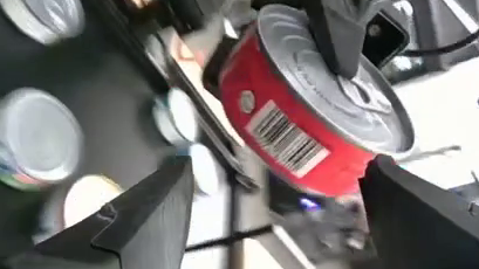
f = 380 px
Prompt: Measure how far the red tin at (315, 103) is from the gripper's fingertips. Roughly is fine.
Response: 0.04 m

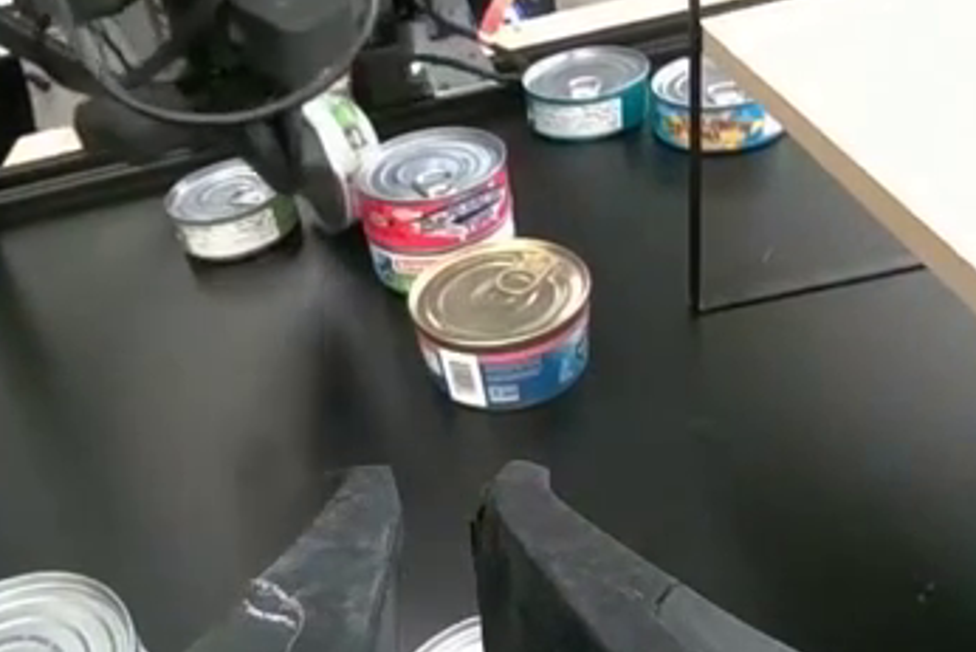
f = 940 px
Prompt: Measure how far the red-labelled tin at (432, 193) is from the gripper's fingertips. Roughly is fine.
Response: 0.39 m

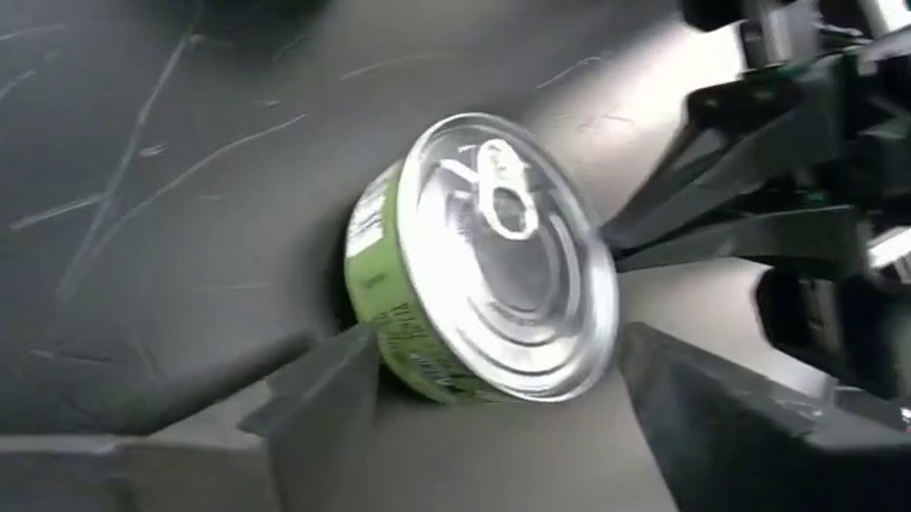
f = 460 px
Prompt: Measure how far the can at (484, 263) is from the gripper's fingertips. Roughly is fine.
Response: 0.03 m

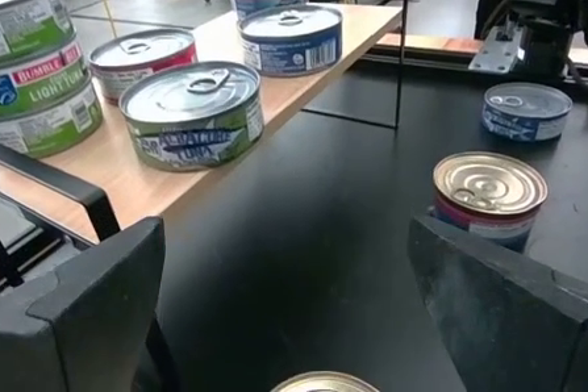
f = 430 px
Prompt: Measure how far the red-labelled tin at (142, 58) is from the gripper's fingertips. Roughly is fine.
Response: 0.25 m

